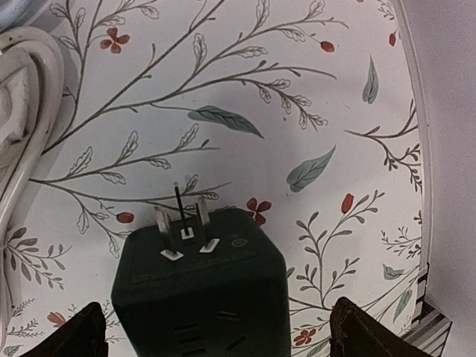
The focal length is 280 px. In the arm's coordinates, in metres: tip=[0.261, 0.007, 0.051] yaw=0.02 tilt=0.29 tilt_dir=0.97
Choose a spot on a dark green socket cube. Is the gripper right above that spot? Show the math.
Dark green socket cube: at (199, 313)
Going straight down, the gripper lands at: (217, 318)
Offset right in the picture ≈ -0.008 m
Offset up in the picture ≈ 0.014 m
Picture right, in the arm's axes = (cos(yaw), sin(yaw)) = (cos(0.02), sin(0.02)) = (1.000, 0.020)
Picture up, in the arm's axes = (-sin(yaw), cos(yaw)) = (-0.020, 1.000)
Move = offset right · picture right + offset up · picture up = -0.008 · (1.000, 0.020) + 0.014 · (-0.020, 1.000) = (-0.008, 0.014) m
New position = tip + move = (0.261, 0.007) + (-0.008, 0.014) = (0.253, 0.021) m
Distance to move = √((-0.008)² + 0.014²) = 0.016 m
Lined up (within 0.02 m)? 0.016 < 0.02, so yes
